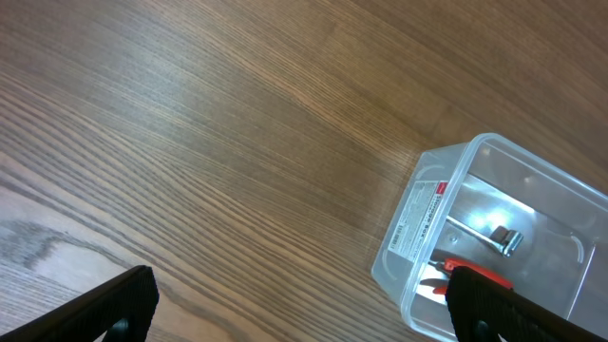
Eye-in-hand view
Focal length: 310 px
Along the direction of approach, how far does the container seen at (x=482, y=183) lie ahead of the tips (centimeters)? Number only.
26.1
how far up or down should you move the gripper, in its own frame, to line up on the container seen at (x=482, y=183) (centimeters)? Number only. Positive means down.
10.6
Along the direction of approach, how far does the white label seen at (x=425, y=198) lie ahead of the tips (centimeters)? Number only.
18.8
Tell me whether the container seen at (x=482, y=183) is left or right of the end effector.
right
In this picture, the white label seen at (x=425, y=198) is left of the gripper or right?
right
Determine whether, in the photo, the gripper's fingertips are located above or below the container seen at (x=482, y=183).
below
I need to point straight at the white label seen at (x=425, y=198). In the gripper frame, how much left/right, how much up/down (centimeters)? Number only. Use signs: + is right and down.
(11.8, 8.3)
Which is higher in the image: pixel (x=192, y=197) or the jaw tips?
pixel (x=192, y=197)
